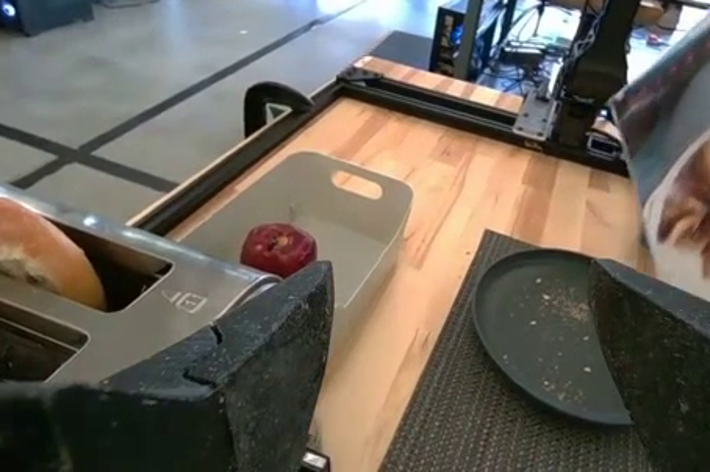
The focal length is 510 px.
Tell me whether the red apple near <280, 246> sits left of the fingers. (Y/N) Y
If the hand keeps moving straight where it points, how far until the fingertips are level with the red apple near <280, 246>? 27.3 cm
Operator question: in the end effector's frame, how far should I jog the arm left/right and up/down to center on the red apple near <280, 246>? left by 12.0 cm, then down by 12.2 cm
